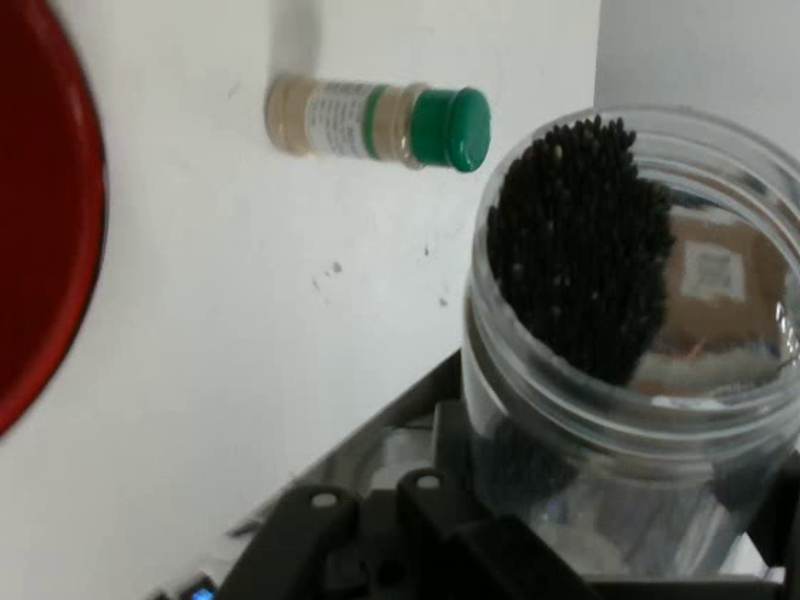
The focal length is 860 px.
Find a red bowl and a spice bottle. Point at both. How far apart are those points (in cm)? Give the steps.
Red bowl: at (52, 163), depth ≈ 25.5 cm
Spice bottle: at (417, 124), depth ≈ 37.0 cm
Gap across the image ≈ 10.9 cm
Depth gap = 37.0 - 25.5 = 11.5 cm
Total distance = √(gap across the image² + depth gap²) = √(10.9² + 11.5²) = 15.8 cm
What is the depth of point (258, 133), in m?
0.403
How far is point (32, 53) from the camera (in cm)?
23.8
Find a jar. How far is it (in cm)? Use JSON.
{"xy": [642, 478], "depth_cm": 14.5}
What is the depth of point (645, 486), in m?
0.146
